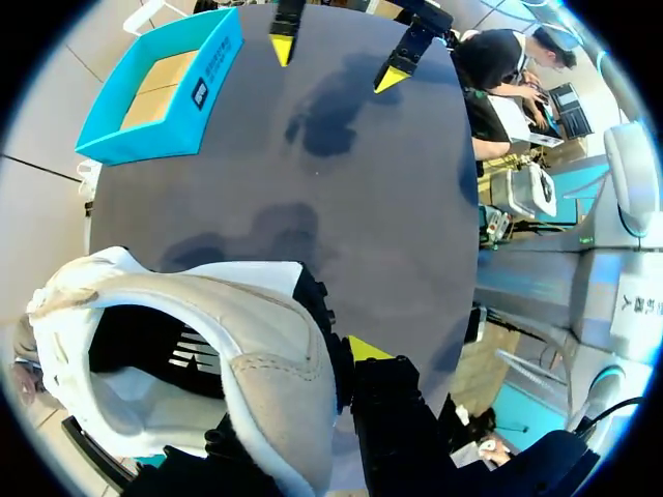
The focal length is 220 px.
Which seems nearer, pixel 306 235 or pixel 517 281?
pixel 306 235

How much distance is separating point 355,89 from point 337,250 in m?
0.37

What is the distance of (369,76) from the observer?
1.293 feet

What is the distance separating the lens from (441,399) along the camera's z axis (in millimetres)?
452

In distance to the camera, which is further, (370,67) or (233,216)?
(370,67)

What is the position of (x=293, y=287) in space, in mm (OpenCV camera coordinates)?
(-18, 17, 109)

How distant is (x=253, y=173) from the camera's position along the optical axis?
364mm

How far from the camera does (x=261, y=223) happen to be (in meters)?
0.37

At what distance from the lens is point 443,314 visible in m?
0.44

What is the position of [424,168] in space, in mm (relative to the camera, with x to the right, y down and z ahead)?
(205, -185, 419)

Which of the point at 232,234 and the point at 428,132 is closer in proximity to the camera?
the point at 232,234

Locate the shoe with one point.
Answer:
[238,352]

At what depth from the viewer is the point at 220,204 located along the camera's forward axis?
0.36 meters

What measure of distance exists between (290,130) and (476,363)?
6.638 ft

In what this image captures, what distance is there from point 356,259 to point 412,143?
28.6cm

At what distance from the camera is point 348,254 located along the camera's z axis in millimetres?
397

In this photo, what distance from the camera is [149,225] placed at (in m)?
0.33

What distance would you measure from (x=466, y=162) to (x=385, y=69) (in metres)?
0.43
